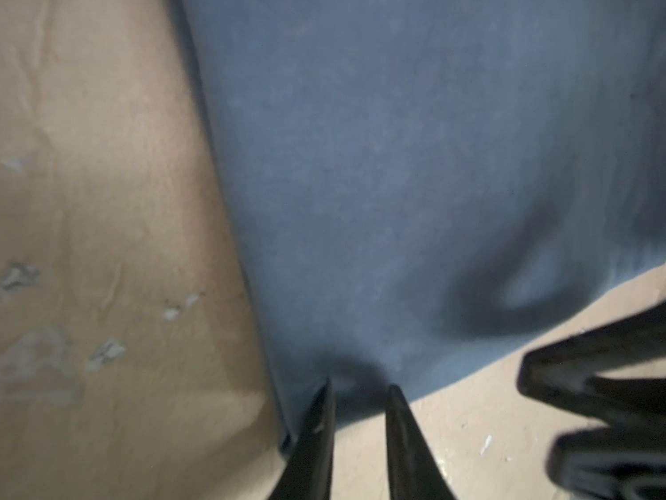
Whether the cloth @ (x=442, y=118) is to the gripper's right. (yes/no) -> yes
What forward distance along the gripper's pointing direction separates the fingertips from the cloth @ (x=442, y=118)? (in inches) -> 1.2 in
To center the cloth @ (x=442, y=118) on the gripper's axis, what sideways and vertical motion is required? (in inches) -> 1.0 in to the right and 3.0 in up
